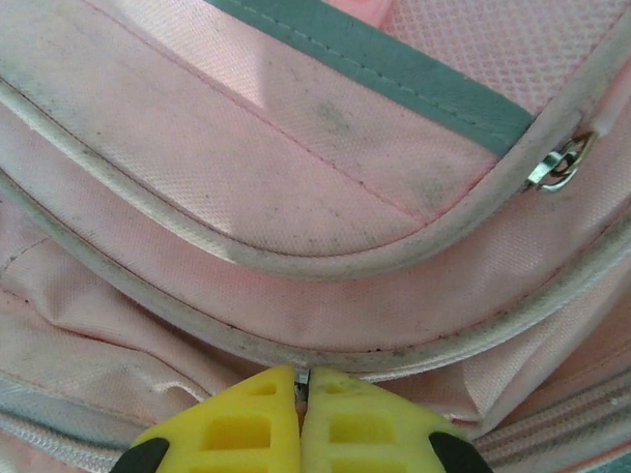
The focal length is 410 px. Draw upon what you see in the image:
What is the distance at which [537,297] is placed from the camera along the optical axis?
8.7 centimetres

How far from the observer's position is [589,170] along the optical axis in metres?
0.083

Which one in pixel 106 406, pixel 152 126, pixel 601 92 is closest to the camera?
pixel 601 92

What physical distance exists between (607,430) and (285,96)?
0.117 meters

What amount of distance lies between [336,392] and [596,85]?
74 millimetres

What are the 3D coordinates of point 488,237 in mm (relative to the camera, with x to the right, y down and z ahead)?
(38, 0, 89)

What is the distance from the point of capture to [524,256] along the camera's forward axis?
88 mm

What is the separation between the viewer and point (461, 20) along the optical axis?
7.9 cm

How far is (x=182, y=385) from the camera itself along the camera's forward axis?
0.113 metres

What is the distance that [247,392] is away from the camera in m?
0.077

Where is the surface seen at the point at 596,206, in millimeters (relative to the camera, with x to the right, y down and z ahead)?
(57, -6, 84)

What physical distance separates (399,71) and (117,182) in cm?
6.9

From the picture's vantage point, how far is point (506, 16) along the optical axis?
0.077 m

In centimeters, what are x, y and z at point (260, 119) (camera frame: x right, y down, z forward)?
(-1.3, -2.7, 9.3)

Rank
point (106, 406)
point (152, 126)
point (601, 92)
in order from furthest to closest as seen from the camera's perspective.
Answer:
point (106, 406)
point (152, 126)
point (601, 92)

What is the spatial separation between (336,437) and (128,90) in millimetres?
88

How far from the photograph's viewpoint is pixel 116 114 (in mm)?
95

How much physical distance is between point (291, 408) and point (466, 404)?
5.5cm

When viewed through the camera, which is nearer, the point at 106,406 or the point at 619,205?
the point at 619,205

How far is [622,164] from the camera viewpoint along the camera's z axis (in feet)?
0.267

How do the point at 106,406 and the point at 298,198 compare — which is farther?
the point at 106,406

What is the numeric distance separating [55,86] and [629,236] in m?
0.133

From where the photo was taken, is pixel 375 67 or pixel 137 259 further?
pixel 137 259
